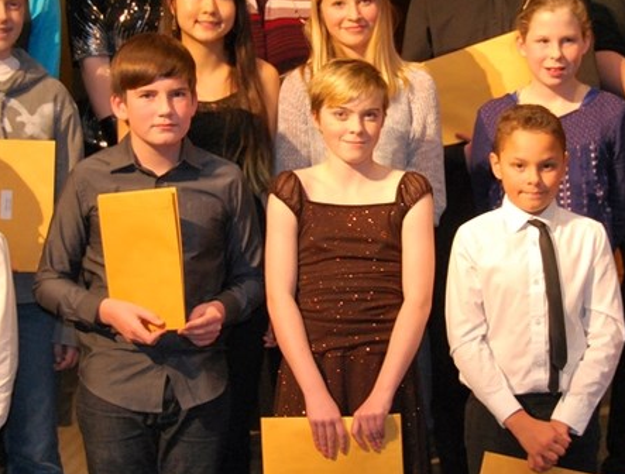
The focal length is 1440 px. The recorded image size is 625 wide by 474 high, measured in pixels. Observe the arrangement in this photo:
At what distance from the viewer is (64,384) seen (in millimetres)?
4980

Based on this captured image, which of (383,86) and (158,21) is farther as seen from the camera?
(158,21)

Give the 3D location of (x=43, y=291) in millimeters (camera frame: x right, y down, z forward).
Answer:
(-541, 109, 2919)

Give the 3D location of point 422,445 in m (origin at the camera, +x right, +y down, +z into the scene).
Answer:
(0.22, 0.42, 2.92)

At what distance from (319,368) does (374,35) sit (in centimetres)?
80

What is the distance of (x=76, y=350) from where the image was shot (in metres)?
3.27

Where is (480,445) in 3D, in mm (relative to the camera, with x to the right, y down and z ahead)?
(336, 416, 2864)

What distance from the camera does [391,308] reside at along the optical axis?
290cm

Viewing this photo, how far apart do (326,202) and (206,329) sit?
1.17 ft

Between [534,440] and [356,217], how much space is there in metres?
0.57

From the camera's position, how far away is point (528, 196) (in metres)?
2.80

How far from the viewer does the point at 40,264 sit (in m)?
3.01

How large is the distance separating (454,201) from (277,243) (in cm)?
80

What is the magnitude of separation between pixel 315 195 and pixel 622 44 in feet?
3.61

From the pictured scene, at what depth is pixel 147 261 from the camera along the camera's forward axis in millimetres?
2825

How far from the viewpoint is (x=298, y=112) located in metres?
3.21

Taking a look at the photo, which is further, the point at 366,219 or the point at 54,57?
the point at 54,57

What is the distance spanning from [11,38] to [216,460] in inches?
41.2

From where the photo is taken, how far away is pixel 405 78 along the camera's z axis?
3.23 m

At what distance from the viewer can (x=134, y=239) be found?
9.25 ft
